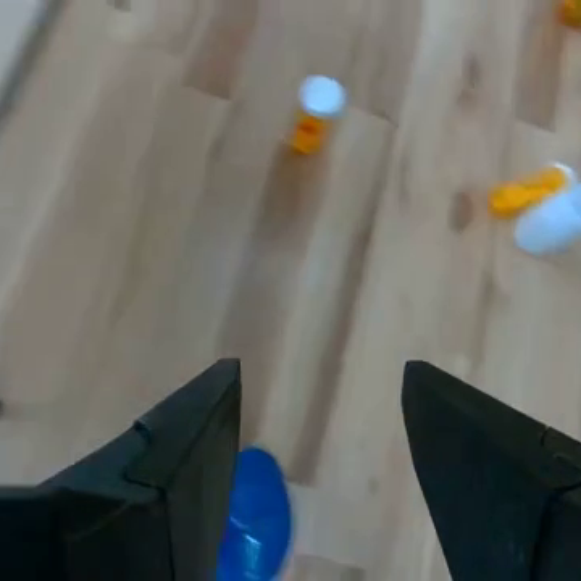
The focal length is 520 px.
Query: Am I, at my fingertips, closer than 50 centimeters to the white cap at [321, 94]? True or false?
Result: True.
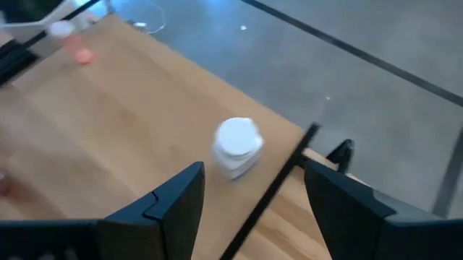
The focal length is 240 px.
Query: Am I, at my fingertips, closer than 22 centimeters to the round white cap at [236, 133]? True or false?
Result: True.
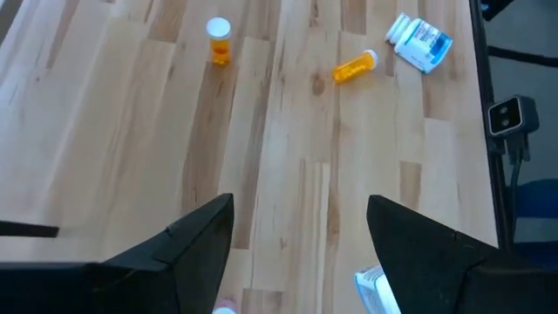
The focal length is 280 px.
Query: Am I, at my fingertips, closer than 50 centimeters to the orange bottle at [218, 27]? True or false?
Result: True.
